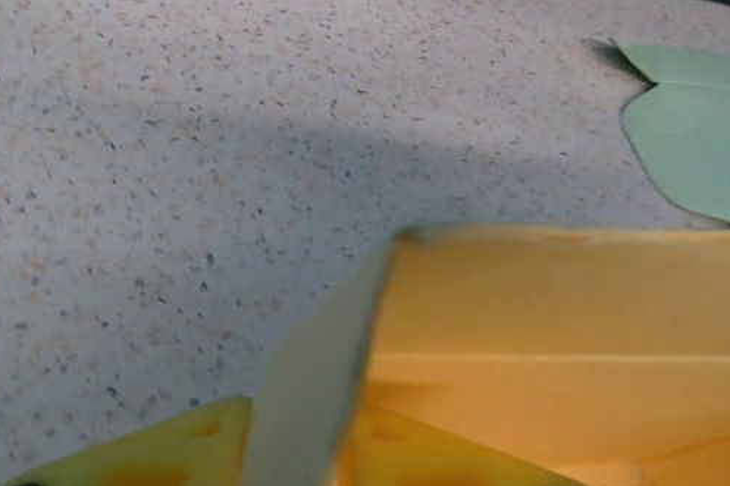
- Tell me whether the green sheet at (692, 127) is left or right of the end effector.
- Right.
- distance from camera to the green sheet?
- About 326 mm.
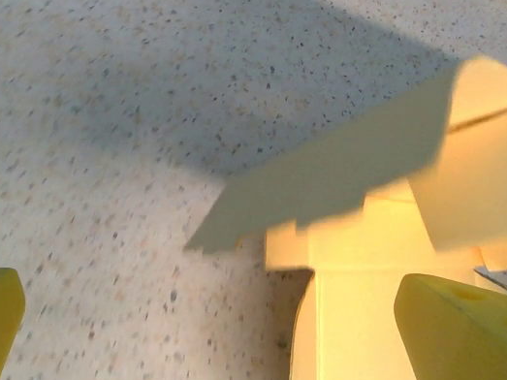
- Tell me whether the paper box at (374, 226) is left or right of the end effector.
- Right.
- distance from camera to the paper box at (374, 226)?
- About 200 mm.
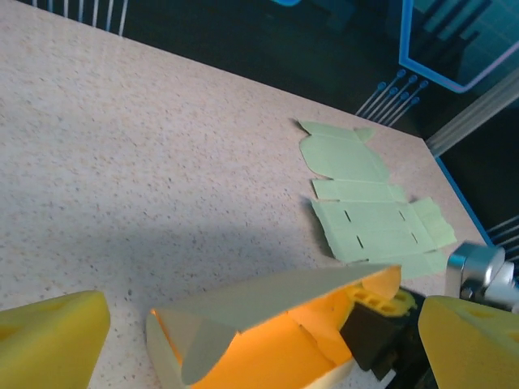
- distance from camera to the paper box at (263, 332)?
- About 309 mm.
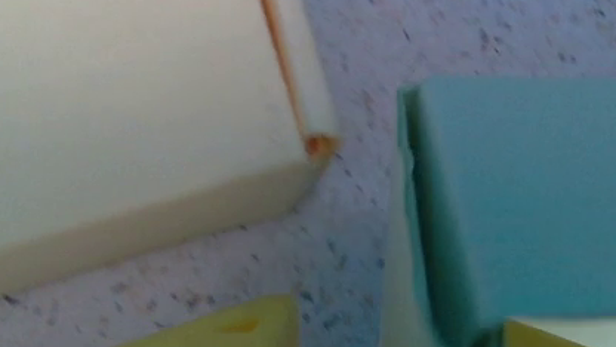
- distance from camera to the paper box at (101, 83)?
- About 101 mm.
